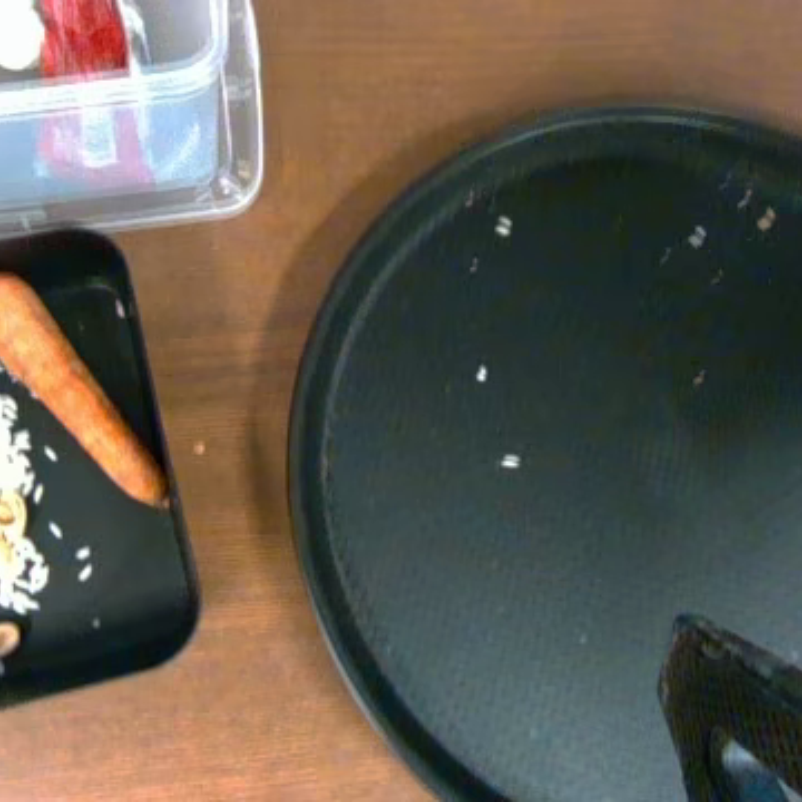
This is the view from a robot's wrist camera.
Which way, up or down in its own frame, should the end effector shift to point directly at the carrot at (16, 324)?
Go down.
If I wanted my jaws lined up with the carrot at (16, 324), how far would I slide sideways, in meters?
That's 0.129 m to the left.
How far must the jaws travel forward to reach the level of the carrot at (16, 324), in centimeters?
22.1 cm forward.
